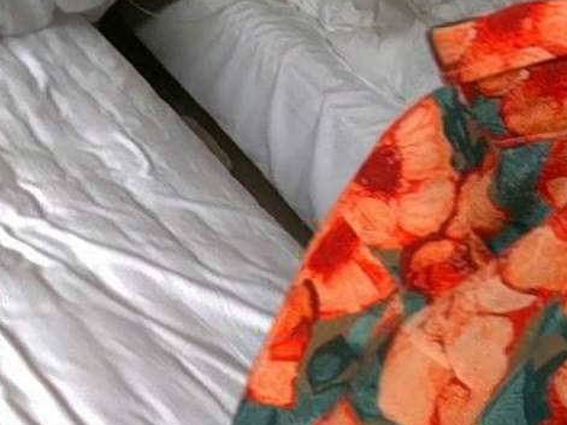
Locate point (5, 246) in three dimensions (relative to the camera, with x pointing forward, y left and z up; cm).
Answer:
(73.6, 27.3, -3.3)

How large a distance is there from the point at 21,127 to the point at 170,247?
248 millimetres

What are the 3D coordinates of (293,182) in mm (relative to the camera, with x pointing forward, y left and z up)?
(1626, -14, 61)

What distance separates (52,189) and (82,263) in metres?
0.123

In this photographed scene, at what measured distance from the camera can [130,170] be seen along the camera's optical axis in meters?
0.943

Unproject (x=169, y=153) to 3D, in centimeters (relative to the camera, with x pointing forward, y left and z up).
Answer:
(101.8, 15.4, 7.7)

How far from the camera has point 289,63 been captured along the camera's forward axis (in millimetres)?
1676

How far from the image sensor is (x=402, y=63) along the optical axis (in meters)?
1.612

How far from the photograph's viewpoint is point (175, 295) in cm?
77.9

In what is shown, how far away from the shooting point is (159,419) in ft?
2.093

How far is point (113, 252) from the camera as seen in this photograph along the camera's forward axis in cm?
79.5

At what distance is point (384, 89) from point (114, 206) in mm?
890

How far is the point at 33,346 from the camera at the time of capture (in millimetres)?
642

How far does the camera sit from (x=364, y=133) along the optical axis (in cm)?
154.7

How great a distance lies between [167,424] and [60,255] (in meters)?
0.220

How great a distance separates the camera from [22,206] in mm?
795
